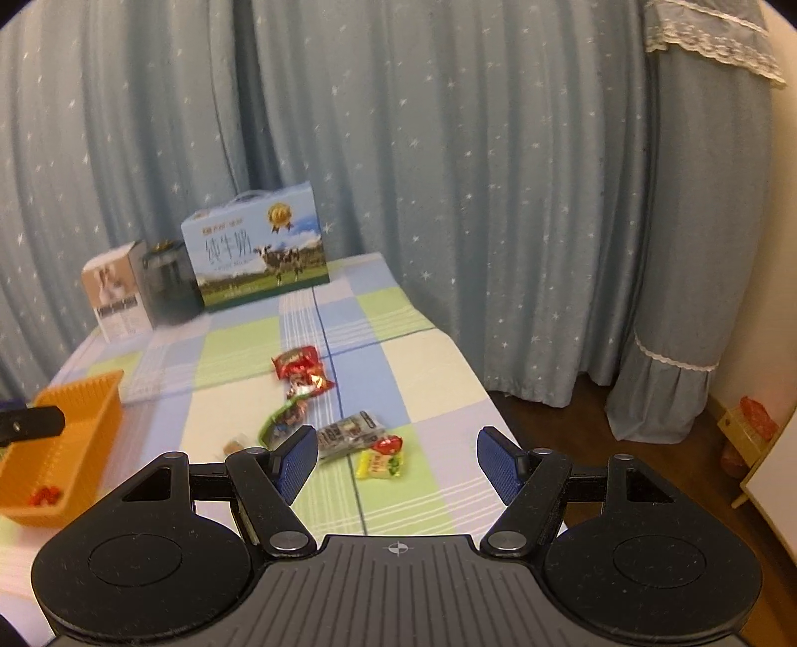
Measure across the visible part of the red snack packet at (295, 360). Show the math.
Physical size ≈ 6.4 cm
Endpoints: (275, 368), (317, 353)
Size in pixels = √((317 - 275)² + (368 - 353)²) = 45 px
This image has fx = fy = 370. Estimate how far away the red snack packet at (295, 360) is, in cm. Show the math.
Depth = focal length × physical size / size in pixels = 370 × 6.4 / 45 = 52.6 cm
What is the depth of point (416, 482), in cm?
34.5
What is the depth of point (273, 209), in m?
0.657
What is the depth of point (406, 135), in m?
0.818
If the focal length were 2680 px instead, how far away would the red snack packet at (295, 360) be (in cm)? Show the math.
Depth = focal length × physical size / size in pixels = 2680 × 6.4 / 45 = 381.2 cm
